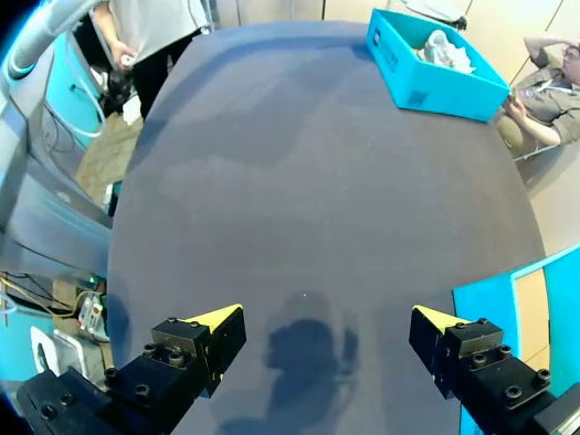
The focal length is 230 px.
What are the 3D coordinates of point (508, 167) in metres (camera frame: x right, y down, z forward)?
(0.545, -0.139, 0.386)

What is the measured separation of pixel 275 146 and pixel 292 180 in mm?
84

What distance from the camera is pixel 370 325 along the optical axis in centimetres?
30.1

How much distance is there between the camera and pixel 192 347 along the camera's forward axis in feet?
0.216

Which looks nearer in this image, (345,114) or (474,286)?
(474,286)

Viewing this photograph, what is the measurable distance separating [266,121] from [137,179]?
31.1 centimetres

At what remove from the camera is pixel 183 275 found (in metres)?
0.349

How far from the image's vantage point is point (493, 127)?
0.436m

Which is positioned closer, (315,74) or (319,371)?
(319,371)

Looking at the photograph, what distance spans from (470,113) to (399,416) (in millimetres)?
694

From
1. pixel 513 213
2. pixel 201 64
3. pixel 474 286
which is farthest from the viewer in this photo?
pixel 201 64

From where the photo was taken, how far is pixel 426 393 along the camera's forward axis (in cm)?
24.3

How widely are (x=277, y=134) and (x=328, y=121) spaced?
10.7 centimetres

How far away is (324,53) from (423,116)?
1.139 ft

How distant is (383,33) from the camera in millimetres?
437

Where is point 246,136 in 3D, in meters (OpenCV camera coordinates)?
(-0.090, -0.162, 0.444)

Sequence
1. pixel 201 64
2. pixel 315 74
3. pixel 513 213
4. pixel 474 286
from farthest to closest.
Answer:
pixel 201 64
pixel 315 74
pixel 513 213
pixel 474 286

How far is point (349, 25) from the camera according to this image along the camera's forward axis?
653mm

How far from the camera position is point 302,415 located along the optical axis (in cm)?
25.5

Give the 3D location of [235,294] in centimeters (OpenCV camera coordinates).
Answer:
(-8.5, 11.4, 33.4)

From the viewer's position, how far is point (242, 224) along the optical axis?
14.74 inches

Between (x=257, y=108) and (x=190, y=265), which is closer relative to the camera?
(x=190, y=265)

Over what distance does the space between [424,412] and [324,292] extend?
0.916 ft
